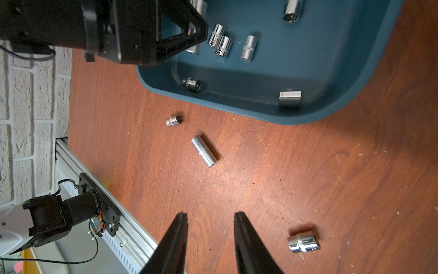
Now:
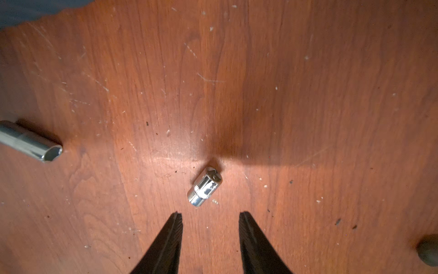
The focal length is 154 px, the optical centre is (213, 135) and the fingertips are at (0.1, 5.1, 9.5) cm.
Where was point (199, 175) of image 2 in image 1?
[303, 233]
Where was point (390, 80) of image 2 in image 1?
out of view
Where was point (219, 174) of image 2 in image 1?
[318, 241]
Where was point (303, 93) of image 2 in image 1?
[423, 229]
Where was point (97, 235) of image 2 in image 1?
[200, 221]
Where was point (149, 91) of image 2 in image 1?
[294, 164]
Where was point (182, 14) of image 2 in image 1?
[343, 138]
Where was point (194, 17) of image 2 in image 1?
[350, 143]
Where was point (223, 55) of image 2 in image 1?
[362, 172]
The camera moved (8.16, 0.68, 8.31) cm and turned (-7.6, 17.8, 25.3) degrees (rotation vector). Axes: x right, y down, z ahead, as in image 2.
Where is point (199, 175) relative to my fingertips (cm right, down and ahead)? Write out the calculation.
Same point in image 1: (303, 233)
Lens distortion: small
With the camera's turn undone = (303, 233) rotated by (7.6, -17.8, -25.3) degrees = (267, 167)
Shift in x = 267 − 199 = 68 px
Pixels from centre = 267 − 213 = 54 px
Depth = (focal length × move right − pixels from centre × move ahead) ÷ shift = (154 × 8.16 − 54 × 8.31) ÷ 68 = (1256.64 − 448.74) ÷ 68 = 807.9 ÷ 68 = 11.9 cm
Right of the camera ≈ -1.1 cm
Down from the camera ≈ 2.9 cm
From the fingertips = (right, down, depth) − fingertips = (-1.1, 2.9, 11.9) − (0.1, 5.1, 9.5) = (-1.2, -2.2, 2.4) cm
If I closed now, would that point be between the fingertips? no
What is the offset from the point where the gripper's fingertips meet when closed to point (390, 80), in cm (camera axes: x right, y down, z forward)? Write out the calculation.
Same point in image 1: out of view, so can't triangulate
Estimated depth ≈ 9.7 cm
Right of the camera ≈ 11.2 cm
Down from the camera ≈ -3.2 cm
From the fingertips = (right, down, depth) − fingertips = (11.2, -3.2, 9.7) − (0.1, 5.1, 9.5) = (11.1, -8.3, 0.2) cm
If I closed now, would that point be between the fingertips? no
